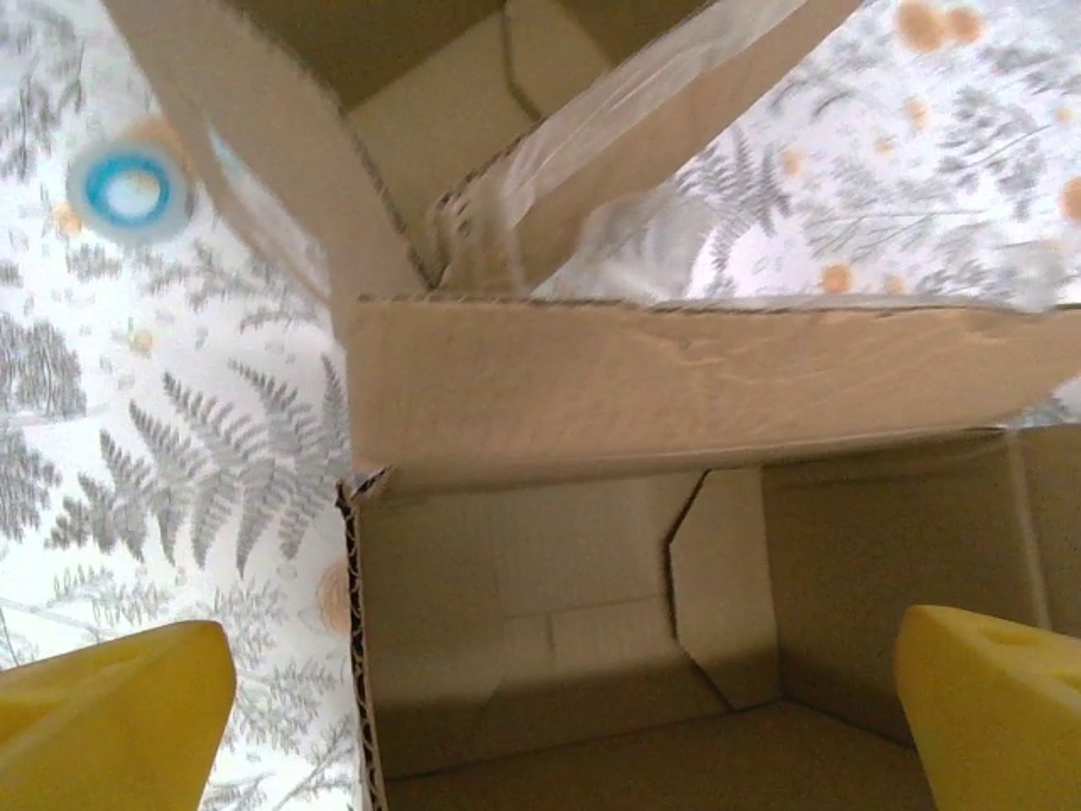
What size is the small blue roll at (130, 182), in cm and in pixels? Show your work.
Physical span ≈ 5.1 cm
Edges: (130, 141), (130, 244)
Span in pixels = 244 - 141 = 103 px
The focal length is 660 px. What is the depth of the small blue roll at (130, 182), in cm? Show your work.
Distance = focal length · physical span / span in pixels = 660 · 5.1 / 103 = 32.7 cm
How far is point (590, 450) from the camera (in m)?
0.187
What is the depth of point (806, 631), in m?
0.347
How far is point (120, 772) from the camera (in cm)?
7.3
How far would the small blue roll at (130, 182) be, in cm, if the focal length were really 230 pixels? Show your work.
Distance = focal length · physical span / span in pixels = 230 · 5.1 / 103 = 11.4 cm
